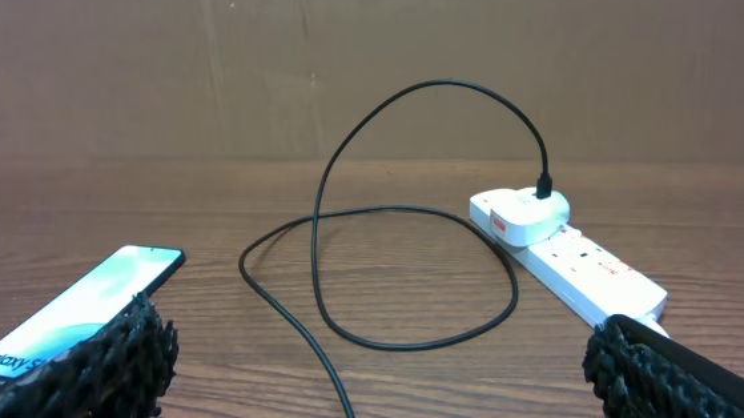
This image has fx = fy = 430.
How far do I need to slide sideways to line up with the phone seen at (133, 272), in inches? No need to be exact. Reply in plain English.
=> The lateral shift required before the jaws line up with the phone seen at (133, 272) is 10 inches to the left.
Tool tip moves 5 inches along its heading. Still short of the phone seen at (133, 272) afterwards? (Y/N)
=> Y
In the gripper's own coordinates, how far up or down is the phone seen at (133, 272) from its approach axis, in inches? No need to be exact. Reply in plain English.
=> The gripper's vertical error to the phone seen at (133, 272), expressed in its own frame, is 7 inches down.
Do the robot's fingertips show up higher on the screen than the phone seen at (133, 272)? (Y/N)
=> N.
